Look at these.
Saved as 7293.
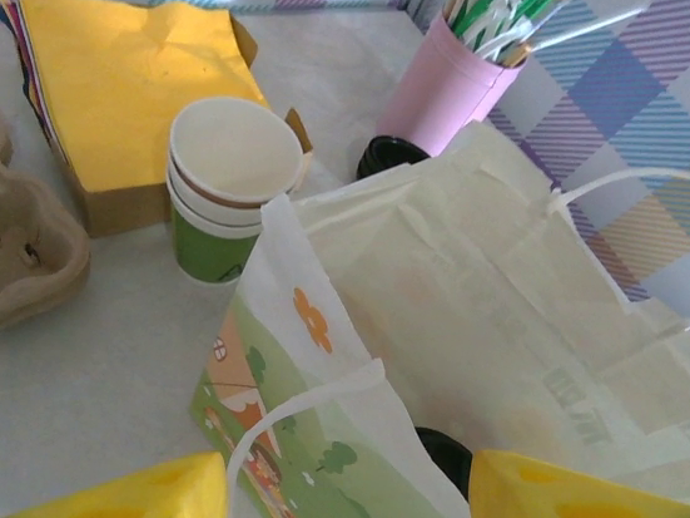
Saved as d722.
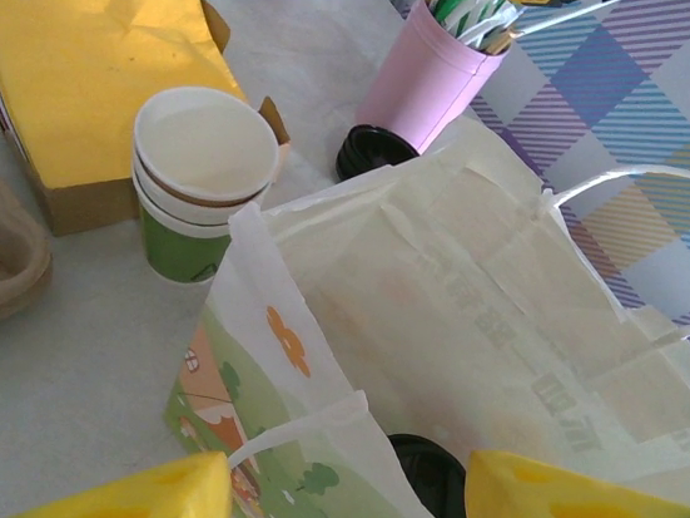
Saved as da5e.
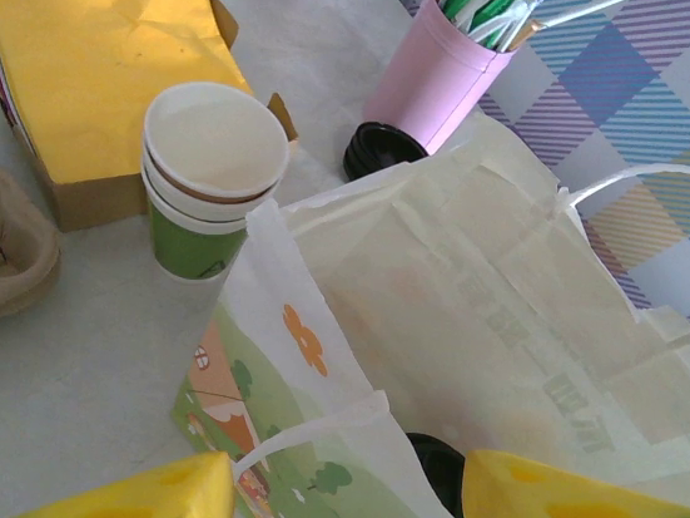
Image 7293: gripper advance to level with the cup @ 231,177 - 24.6 cm
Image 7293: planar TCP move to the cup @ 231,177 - left by 7.1 cm, then up by 0.0 cm
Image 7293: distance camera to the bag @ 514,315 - 26.8 cm
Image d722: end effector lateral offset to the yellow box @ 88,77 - left by 21.6 cm
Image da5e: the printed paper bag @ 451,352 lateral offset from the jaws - right by 6.4 cm
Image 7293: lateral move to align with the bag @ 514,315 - right by 9.3 cm
